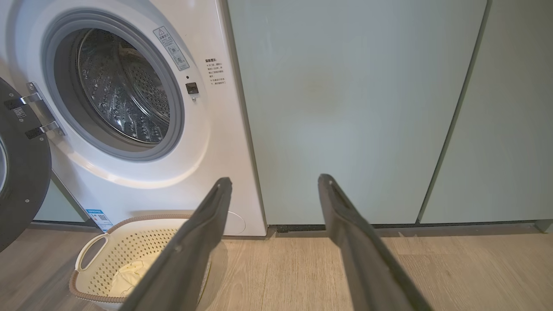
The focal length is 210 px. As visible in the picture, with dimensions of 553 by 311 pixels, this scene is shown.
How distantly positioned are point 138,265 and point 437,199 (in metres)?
0.806

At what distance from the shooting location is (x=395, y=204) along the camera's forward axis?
54.8cm

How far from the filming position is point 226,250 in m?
0.659

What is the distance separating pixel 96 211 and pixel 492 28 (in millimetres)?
1081

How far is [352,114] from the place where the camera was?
1.401 ft

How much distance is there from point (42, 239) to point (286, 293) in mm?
999

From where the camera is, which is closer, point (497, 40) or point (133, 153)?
point (497, 40)

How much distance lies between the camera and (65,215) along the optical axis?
2.339ft

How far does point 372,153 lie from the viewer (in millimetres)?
472

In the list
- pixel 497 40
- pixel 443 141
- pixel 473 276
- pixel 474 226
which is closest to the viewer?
pixel 497 40

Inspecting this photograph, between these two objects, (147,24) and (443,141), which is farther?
(443,141)

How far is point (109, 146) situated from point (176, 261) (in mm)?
633

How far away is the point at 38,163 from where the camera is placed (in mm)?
485

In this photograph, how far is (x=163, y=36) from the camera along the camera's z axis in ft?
1.277

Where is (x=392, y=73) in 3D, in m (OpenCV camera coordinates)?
(0.215, -0.150, 0.379)

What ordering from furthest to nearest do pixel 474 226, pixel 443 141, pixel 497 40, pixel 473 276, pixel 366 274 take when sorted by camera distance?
pixel 474 226, pixel 473 276, pixel 443 141, pixel 497 40, pixel 366 274

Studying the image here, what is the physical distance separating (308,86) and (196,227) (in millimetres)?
376

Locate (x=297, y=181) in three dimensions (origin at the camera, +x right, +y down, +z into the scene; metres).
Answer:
(0.059, 0.064, 0.529)

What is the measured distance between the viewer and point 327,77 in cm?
39.2

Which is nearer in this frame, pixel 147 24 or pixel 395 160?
pixel 147 24

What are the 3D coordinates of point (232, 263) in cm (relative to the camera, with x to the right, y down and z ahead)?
(-12.3, 31.7, 62.1)

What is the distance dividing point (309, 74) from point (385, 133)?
0.675ft

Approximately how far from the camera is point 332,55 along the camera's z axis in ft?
1.216
